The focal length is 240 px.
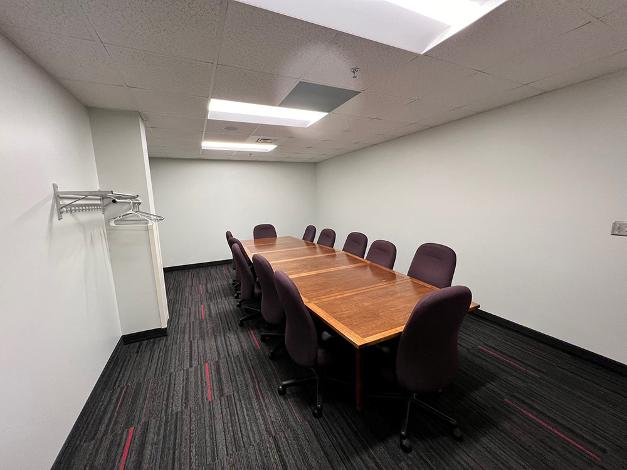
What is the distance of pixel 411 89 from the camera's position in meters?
2.11

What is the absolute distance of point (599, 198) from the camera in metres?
2.06

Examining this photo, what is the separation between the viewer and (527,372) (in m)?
2.06

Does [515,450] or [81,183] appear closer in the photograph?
[515,450]

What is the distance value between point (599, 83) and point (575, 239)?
1.30 metres

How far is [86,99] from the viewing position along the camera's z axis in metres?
2.12

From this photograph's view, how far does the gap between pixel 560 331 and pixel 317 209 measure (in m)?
5.10

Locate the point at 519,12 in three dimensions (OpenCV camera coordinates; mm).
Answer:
(1046, -1132, 1237)

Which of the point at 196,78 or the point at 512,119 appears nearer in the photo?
the point at 196,78

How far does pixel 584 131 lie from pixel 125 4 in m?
3.35

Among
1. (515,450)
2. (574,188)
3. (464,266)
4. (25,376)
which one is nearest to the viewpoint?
(25,376)

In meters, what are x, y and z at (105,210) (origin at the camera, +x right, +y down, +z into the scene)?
(-2.11, -0.24, 2.46)

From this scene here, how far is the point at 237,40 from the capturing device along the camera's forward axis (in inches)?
54.7

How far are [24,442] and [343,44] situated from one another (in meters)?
2.66

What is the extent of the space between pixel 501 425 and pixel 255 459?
5.19ft

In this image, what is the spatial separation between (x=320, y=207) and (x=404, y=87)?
14.6 ft

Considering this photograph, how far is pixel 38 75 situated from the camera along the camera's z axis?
5.12ft

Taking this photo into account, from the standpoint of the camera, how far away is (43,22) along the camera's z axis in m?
1.18

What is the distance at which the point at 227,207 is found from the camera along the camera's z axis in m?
5.59

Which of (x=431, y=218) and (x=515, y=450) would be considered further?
(x=431, y=218)

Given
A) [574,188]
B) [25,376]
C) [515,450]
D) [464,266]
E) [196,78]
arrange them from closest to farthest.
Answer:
[25,376] < [515,450] < [196,78] < [574,188] < [464,266]

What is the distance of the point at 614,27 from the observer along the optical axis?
1.37 meters

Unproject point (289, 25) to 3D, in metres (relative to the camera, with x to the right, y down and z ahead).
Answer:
(-0.13, -1.10, 1.28)
